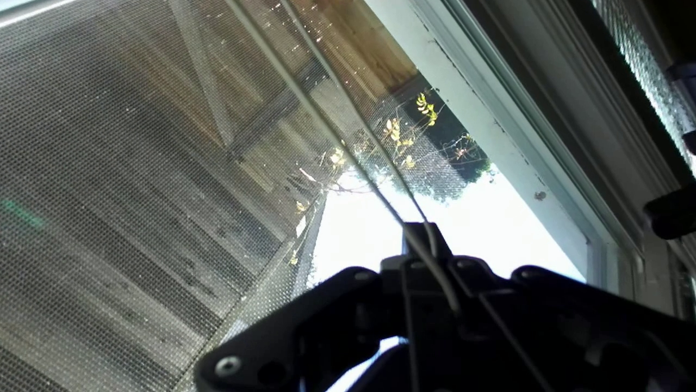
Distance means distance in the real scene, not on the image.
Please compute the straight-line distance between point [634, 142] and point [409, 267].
46.9 cm
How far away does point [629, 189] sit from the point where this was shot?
48.8 cm
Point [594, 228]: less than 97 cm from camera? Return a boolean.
true
